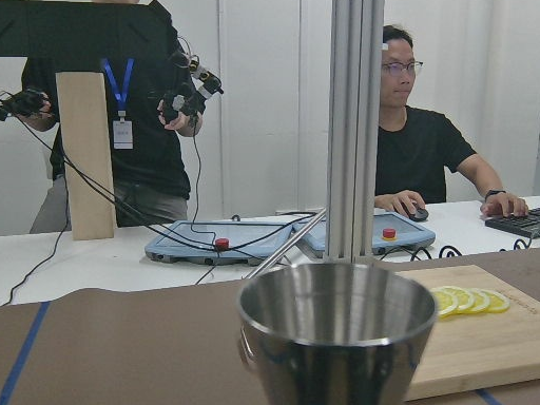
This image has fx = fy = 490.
### depth check: point (294, 46) vs point (270, 230), which is farther
point (294, 46)

### From this vantage point, how far off is point (421, 128)?
168.1 centimetres

### How far is point (492, 255) from where the picture was taken?
76.1 centimetres

### quick check: point (218, 243) or point (480, 16) closer to cam?
point (218, 243)

### Looking at this photo, what's the depth of point (206, 78)?
117.8 centimetres

### Estimate, in the real 3D scene, the distance from point (206, 78) to point (294, 46).
147.4 centimetres

### If you stretched a string from point (421, 128) straight to point (480, 16), how long would it be?
124.8 centimetres

